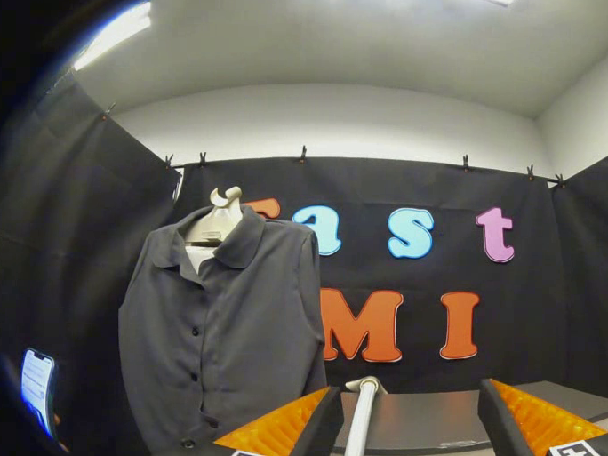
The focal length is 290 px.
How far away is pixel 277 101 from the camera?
2282 millimetres

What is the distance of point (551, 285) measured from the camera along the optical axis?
931 mm

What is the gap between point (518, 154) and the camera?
1798 millimetres

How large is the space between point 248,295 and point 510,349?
3.594 ft

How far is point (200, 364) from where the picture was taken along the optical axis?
45.4cm

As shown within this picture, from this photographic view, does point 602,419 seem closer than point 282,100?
Yes

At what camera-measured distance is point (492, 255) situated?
3.478 feet

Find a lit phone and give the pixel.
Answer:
(36, 388)

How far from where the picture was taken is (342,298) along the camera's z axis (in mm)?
1117

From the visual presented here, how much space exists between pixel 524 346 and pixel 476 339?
24.6cm

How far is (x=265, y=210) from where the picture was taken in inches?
53.92

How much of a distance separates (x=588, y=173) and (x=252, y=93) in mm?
2613

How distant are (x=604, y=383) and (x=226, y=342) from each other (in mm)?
1375

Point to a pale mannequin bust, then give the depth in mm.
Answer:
(220, 219), 630 mm

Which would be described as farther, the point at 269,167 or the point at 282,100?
the point at 282,100

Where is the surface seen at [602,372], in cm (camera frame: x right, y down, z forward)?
(114.0, 64.6, 54.7)

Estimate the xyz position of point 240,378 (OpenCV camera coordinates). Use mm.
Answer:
(-132, 280, 437)

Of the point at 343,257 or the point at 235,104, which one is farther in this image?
the point at 235,104

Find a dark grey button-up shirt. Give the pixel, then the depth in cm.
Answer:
(218, 330), 48.5 cm

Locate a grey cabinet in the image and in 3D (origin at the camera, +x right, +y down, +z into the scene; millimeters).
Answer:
[436, 423], at (204, 400, 366)

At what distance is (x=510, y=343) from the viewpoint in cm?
88.7
